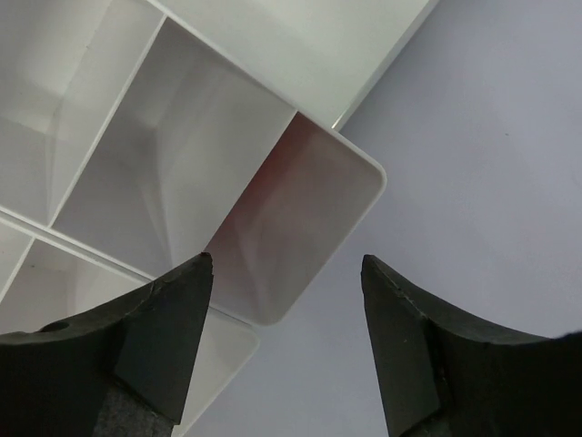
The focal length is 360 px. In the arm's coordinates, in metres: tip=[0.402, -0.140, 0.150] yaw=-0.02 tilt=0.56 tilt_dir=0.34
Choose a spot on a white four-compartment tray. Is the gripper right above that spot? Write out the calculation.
White four-compartment tray: pixel (148, 155)
Going straight down, the gripper lands at: (191, 134)
Offset right in the image ≈ -0.030 m
Offset up in the image ≈ -0.004 m
Image right, in the arm's axes = (cos(yaw), sin(yaw)) = (cos(-0.02), sin(-0.02)) = (1.000, -0.020)
Image up, in the arm's axes = (-sin(yaw), cos(yaw)) = (0.020, 1.000)
Move = offset right * image right + offset up * image up = -0.030 * (1.000, -0.020) + (-0.004) * (0.020, 1.000) = (-0.030, -0.003) m
Target = tip + move = (0.402, -0.140) + (-0.030, -0.003) = (0.372, -0.143) m
Distance to move = sqrt((-0.030)^2 + (-0.003)^2) = 0.030 m
Lined up (within 0.02 m)? 0.030 >= 0.02, so no
